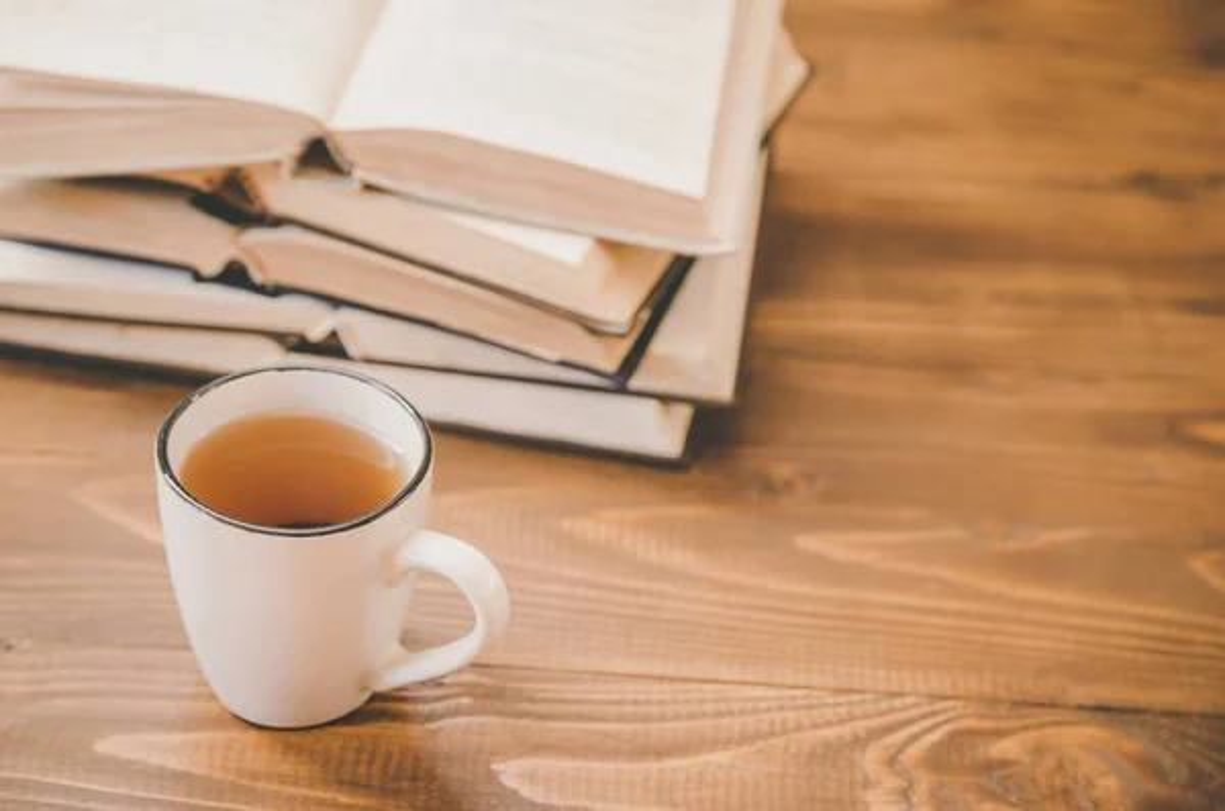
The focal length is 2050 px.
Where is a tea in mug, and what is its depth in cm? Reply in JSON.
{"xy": [292, 470], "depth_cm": 65.7}
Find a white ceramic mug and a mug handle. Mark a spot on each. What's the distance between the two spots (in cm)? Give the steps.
White ceramic mug: pixel (313, 579), depth ≈ 61.1 cm
Mug handle: pixel (470, 585), depth ≈ 62.3 cm
Offset in the image plane ≈ 4.6 cm
Depth offset = 62.3 − 61.1 = 1.2 cm
Straight-line distance = √(offset in the image plane² + depth offset²) = √(4.6² + 1.2²) = 4.8 cm
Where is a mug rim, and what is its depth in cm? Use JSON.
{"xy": [292, 530], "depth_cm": 60.0}
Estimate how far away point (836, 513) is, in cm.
77.6
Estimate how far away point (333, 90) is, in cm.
74.7
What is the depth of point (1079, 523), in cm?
78.2
